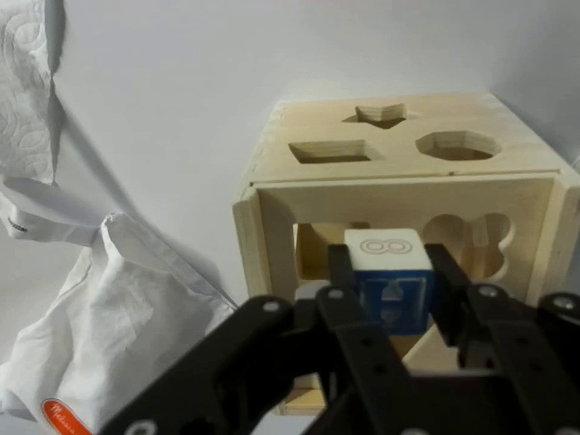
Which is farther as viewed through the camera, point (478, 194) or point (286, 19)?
point (286, 19)

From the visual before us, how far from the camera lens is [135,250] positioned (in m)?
0.345

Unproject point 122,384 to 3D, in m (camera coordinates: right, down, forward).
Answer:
(-0.140, 0.140, 0.377)

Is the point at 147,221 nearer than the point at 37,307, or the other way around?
the point at 147,221

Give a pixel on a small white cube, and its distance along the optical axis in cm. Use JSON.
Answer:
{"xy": [389, 249], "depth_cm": 15.8}

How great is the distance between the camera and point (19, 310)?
423mm

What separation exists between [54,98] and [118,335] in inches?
7.32

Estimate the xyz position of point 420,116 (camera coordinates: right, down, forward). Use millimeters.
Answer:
(75, -58, 251)

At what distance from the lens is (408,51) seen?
0.276 m

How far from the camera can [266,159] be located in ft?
0.704

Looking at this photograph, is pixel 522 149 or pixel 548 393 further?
pixel 522 149

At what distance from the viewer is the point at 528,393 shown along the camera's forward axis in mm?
78

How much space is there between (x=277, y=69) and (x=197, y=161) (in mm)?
91

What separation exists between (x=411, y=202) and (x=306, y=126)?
9.1 centimetres

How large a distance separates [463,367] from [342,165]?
101 mm

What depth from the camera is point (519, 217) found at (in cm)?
18.5

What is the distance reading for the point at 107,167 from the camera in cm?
34.1

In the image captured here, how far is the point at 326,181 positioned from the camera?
189 millimetres
